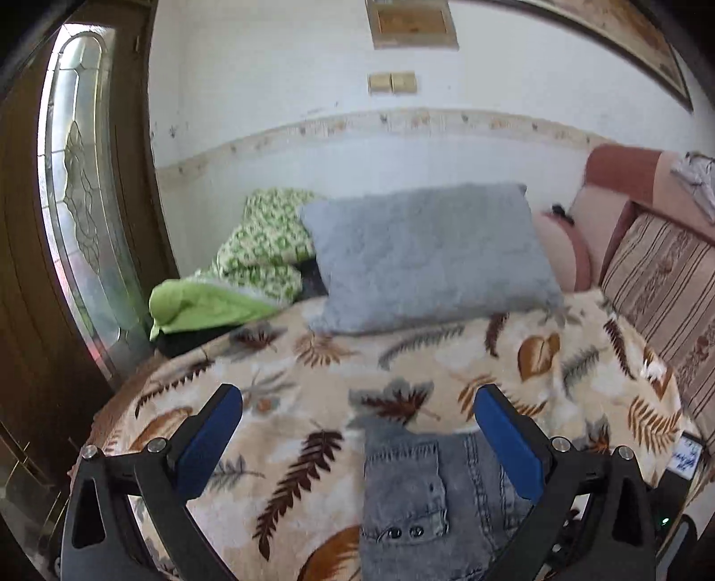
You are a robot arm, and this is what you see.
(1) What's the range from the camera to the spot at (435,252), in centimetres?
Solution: 64.0 cm
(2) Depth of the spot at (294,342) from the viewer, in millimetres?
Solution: 627 mm
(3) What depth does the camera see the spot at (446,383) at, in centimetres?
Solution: 47.4 cm
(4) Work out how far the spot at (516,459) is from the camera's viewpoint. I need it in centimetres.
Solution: 6.8 cm
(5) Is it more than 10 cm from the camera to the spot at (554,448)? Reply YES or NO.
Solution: NO
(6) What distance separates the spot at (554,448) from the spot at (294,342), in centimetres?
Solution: 60.5 cm
